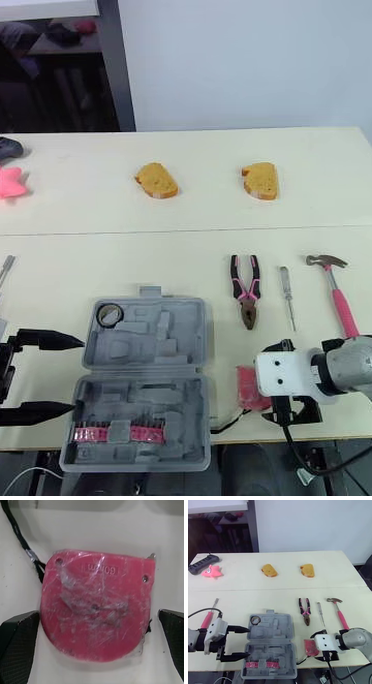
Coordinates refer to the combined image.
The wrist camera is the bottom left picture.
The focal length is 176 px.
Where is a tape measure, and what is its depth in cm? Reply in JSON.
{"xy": [93, 597], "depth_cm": 8.7}
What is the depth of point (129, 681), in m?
0.103
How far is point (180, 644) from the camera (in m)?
0.079
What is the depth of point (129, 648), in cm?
8.7
